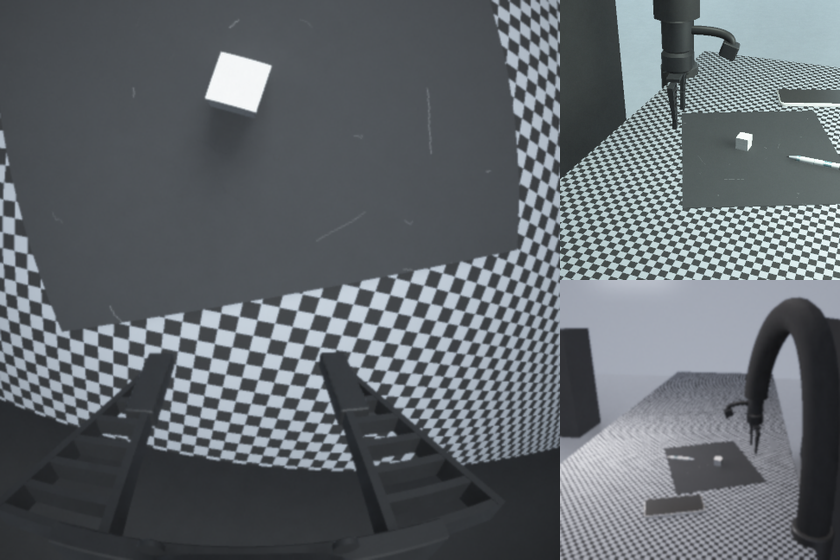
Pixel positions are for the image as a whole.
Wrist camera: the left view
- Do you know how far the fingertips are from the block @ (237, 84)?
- About 115mm.
